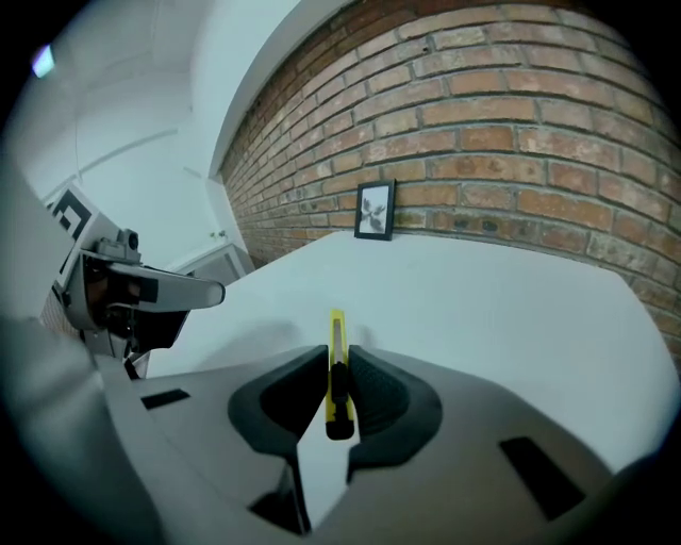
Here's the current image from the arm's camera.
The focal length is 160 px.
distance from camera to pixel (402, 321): 0.170 m.
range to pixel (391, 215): 0.364 m.
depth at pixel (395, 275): 0.252 m.
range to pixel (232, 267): 1.616 m.
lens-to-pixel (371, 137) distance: 0.334 m.
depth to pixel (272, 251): 1.120 m.
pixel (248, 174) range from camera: 0.863 m.
